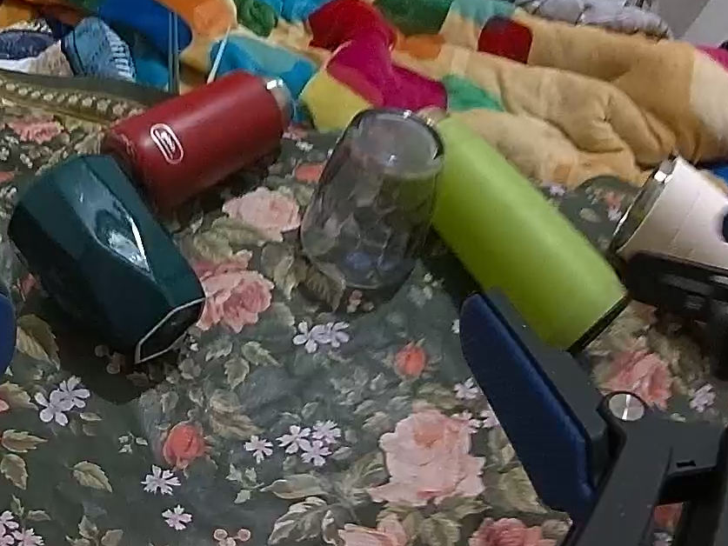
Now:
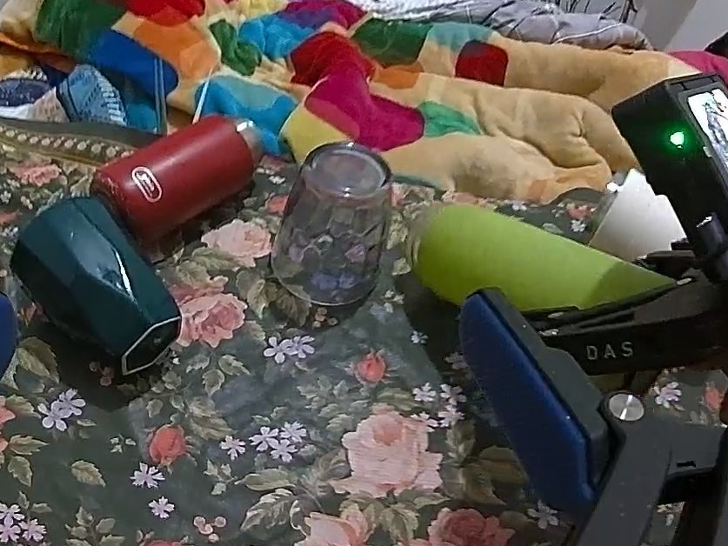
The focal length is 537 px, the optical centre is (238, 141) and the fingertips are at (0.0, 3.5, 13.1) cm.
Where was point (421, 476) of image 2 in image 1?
[463, 483]
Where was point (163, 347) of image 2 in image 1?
[181, 331]
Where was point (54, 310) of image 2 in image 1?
[56, 285]
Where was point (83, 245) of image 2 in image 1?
[95, 211]
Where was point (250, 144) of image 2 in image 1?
[279, 104]
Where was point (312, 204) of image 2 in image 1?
[356, 174]
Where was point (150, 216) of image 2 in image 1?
[168, 179]
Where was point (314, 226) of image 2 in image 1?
[356, 198]
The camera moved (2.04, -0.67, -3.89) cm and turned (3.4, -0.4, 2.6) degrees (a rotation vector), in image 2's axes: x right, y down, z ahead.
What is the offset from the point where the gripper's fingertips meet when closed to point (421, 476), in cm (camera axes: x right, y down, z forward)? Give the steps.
In image 1: (463, 483)
Lens distortion: too large to triangulate
Depth ≈ 23.2 cm
Right of the camera ≈ 9.7 cm
Down from the camera ≈ 17.8 cm
Offset = (right, down, depth) - fingertips = (9.7, 17.8, 23.2) - (0.0, 3.5, 13.1) = (9.7, 14.3, 10.1) cm
Between the fingers? no
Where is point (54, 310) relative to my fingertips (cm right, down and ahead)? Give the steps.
In image 1: (56, 285)
Lens distortion: too large to triangulate
Depth ≈ 27.1 cm
Right of the camera ≈ -10.0 cm
Down from the camera ≈ 9.2 cm
Offset = (right, down, depth) - fingertips = (-10.0, 9.2, 27.1) - (0.0, 3.5, 13.1) = (-10.0, 5.7, 14.0) cm
Between the fingers? no
